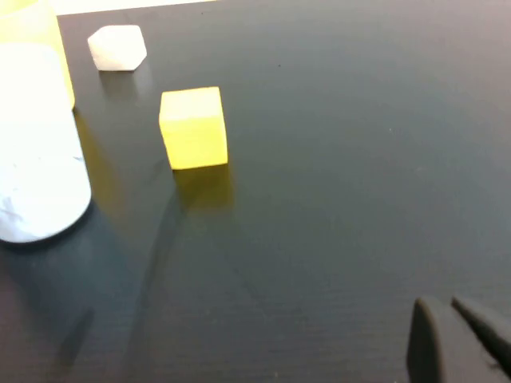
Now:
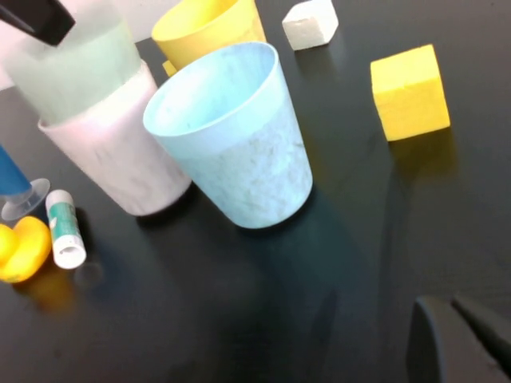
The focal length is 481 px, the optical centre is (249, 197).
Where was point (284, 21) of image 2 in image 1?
[90, 39]
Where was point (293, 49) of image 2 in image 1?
[97, 68]
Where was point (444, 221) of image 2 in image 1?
[207, 246]
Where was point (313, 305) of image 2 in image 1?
[65, 325]
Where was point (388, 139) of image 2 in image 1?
[172, 167]
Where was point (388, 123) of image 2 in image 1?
[172, 152]
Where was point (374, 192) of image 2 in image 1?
[151, 215]
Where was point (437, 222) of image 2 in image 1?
[202, 247]
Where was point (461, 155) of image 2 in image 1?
[232, 189]
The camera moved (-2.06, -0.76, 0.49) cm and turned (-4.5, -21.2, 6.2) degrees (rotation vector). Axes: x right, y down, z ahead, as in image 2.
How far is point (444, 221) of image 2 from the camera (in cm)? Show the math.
Match in image 1: (207, 246)
Lens distortion: small
With the camera's turn undone = (207, 246) rotated by (4.5, 21.2, -6.2) degrees = (392, 203)
Disparity in x = 392 - 444 = -52 px
Pixels from centre = 392 - 249 = 143 px
Depth = (focal length · move right - pixels from centre · move ahead) / disparity = (481 · (-2.06) - 143 · 0.49) / (-52) = (-990.86 - 70.07) / (-52) = -1060.93 / (-52) = 20.4 cm
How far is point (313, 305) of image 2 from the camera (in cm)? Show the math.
Match in image 1: (65, 325)
Lens distortion: small
With the camera's turn undone = (65, 325) rotated by (4.5, 21.2, -6.2) degrees = (264, 287)
Disparity in x = 264 - 313 = -49 px
Pixels from centre = 264 - 249 = 15 px
Depth = (focal length · move right - pixels from centre · move ahead) / disparity = (481 · (-2.06) - 15 · 0.49) / (-49) = (-990.86 - 7.35) / (-49) = -998.21 / (-49) = 20.4 cm
